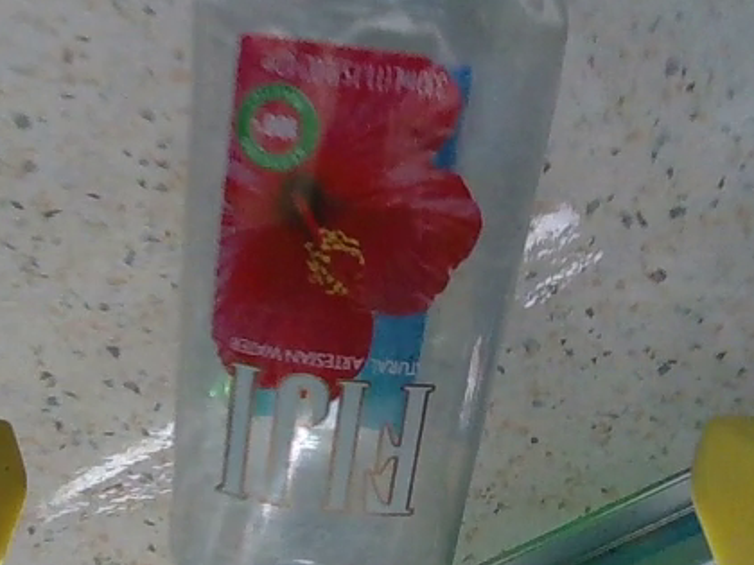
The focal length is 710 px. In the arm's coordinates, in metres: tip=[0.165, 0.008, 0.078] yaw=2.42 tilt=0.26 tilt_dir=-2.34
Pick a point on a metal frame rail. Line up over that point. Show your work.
Metal frame rail: at (609, 526)
Where the gripper would land: (354, 393)
Offset right in the picture ≈ 0.067 m
Offset up in the picture ≈ -0.070 m
Picture right, in the arm's axes = (cos(yaw), sin(yaw)) = (cos(2.42), sin(2.42)) = (-0.751, 0.661)
Picture up, in the arm's axes = (-sin(yaw), cos(yaw)) = (-0.661, -0.751)
Move = offset right × picture right + offset up × picture up = 0.067 × (-0.751, 0.661) + (-0.070) × (-0.661, -0.751) = (-0.004, 0.097) m
Goal = tip + move = (0.165, 0.008) + (-0.004, 0.097) = (0.161, 0.105) m
Length of the move = √((-0.004)² + 0.097²) = 0.097 m
Already lined up (within 0.02 m)? 0.097 ≥ 0.02, so no
